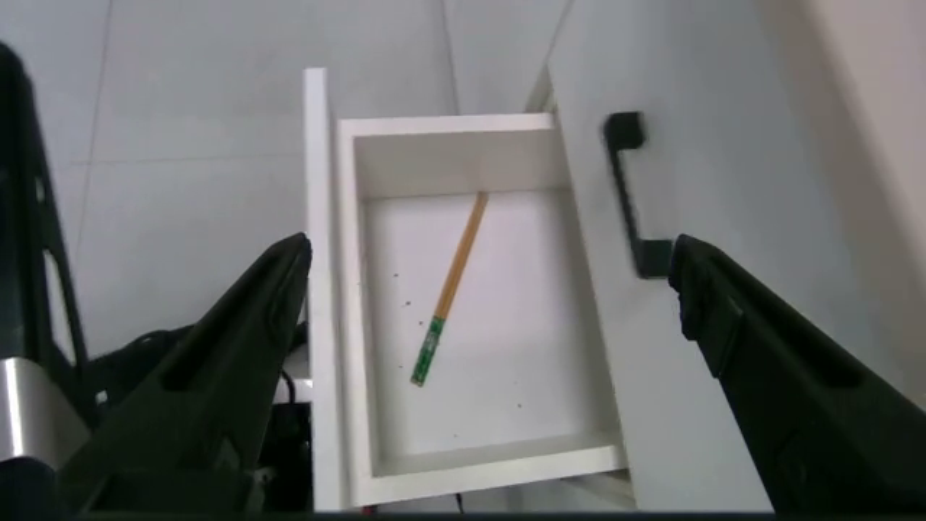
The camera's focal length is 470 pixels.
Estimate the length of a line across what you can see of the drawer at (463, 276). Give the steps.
True span ≈ 31.6 cm
Endpoints: (458, 115), (470, 490)
Span in the image = √((470 - 458)² + (490 - 115)²) = 375 px
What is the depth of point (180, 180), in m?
0.886
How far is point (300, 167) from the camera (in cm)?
90.4
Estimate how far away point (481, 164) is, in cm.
49.4
